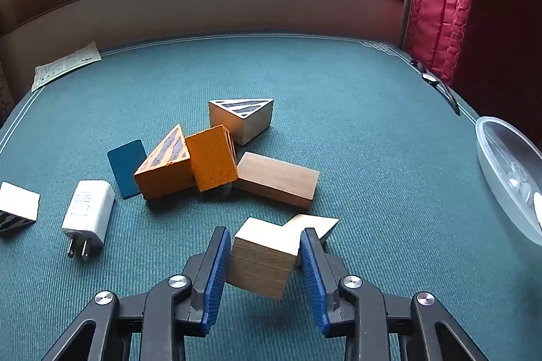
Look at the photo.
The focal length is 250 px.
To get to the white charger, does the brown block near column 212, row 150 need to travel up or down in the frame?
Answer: down
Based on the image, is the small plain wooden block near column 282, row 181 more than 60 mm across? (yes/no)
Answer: no
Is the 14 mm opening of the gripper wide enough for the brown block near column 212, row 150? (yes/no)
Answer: no
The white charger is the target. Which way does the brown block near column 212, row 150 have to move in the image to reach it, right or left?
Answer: left
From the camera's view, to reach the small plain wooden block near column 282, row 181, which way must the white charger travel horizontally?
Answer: right
